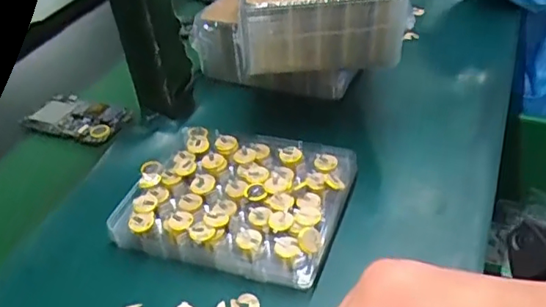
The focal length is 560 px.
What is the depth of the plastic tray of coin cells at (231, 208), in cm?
47.5
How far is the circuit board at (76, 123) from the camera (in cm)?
61.6
